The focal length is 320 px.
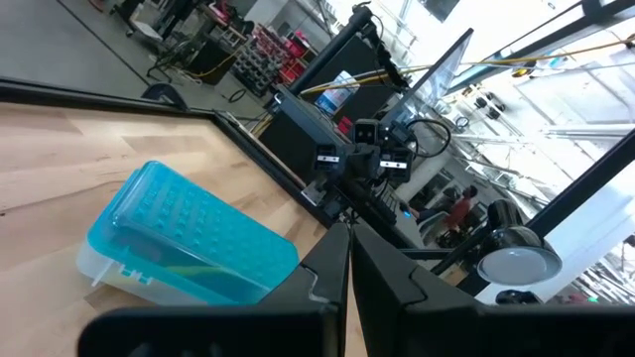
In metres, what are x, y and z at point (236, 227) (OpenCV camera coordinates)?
(-0.082, 0.044, 0.316)

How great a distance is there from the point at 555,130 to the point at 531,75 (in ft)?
2.234

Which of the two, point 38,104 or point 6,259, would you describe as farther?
point 38,104

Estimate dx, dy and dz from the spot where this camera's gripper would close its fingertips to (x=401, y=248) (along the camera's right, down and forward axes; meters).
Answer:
(0.196, 0.149, 0.708)

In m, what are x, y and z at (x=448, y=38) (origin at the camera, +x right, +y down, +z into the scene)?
(1.572, -1.765, 3.902)

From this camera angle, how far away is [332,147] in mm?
613

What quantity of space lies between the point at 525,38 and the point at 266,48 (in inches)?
109.14

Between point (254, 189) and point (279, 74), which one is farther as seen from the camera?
point (279, 74)

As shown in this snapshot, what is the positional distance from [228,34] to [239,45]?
6.00 inches

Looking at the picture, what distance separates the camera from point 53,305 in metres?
0.211

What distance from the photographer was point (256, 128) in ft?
2.683

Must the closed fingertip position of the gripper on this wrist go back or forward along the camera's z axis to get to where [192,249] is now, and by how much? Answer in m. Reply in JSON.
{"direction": "forward", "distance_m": 0.146}

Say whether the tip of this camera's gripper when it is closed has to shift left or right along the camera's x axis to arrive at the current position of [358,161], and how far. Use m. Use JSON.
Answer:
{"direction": "right", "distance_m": 0.057}

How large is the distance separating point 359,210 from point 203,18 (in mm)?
3244

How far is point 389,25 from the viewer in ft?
13.660

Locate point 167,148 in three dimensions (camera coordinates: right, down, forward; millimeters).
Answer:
(-221, -49, 461)

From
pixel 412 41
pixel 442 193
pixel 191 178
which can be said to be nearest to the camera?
pixel 191 178

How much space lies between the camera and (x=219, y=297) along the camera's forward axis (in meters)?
0.273

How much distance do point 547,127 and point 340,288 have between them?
4548mm

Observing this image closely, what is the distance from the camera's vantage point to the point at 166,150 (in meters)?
0.456

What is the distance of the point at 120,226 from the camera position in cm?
23.3

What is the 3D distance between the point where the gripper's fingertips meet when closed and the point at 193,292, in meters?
0.206

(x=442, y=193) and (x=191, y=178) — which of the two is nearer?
(x=191, y=178)

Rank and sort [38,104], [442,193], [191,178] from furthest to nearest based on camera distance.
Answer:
[442,193] → [191,178] → [38,104]

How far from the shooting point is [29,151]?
0.291 metres

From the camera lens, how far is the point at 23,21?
6.777 ft
